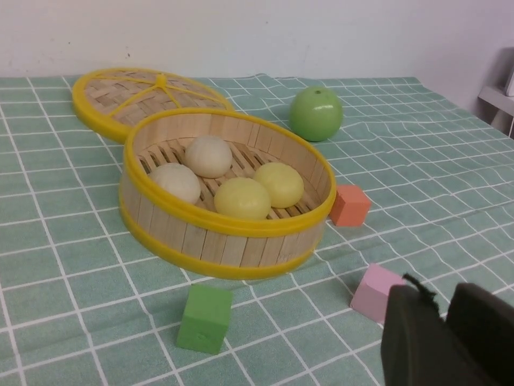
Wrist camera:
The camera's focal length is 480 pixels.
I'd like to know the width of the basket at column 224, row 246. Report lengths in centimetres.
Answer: 19.9
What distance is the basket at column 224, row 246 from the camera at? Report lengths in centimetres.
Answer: 42.6
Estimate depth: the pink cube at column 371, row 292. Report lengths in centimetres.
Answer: 42.7
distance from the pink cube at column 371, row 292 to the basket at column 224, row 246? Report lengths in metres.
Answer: 0.136
